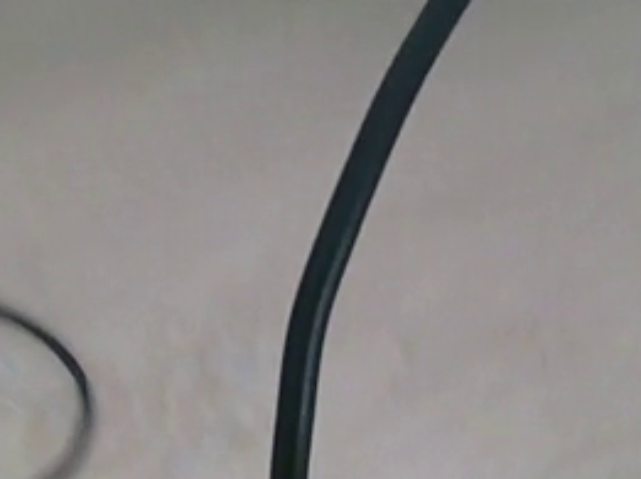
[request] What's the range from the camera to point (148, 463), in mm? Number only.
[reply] 283
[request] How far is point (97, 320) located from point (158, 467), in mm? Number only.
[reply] 48
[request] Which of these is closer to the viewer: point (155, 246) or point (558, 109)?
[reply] point (155, 246)
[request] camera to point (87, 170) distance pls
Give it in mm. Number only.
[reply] 290
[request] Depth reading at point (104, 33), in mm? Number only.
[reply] 298
